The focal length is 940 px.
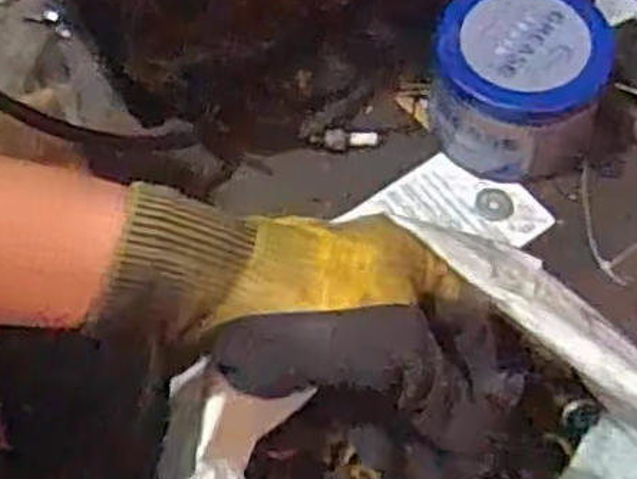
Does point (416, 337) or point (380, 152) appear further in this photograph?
point (380, 152)

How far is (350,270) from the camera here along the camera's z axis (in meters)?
0.361

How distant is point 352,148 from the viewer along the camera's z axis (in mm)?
735

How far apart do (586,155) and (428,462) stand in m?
0.312

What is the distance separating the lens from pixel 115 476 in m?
0.534

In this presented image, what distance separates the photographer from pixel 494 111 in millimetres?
649

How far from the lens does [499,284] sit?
1.483ft

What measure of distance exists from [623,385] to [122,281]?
9.55 inches

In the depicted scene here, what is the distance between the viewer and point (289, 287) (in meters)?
0.350

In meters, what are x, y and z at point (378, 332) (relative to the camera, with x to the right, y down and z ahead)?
(0.025, 0.038, 0.395)

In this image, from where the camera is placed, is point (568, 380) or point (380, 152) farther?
point (380, 152)

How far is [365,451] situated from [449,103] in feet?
0.897

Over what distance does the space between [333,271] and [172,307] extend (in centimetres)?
6.3

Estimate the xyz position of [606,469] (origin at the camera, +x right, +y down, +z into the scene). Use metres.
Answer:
(0.156, 0.125, 0.519)

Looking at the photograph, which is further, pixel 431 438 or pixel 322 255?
pixel 431 438

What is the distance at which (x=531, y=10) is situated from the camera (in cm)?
67.3

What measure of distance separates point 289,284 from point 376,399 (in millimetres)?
185

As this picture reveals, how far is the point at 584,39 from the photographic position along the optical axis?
66.4cm

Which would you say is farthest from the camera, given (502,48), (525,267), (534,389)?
(502,48)

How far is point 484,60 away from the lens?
66.0cm

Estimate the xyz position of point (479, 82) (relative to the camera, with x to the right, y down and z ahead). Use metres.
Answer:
(0.112, -0.109, 0.652)

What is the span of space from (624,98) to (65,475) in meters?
0.492

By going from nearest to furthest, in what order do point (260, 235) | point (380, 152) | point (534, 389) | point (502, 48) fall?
1. point (260, 235)
2. point (534, 389)
3. point (502, 48)
4. point (380, 152)
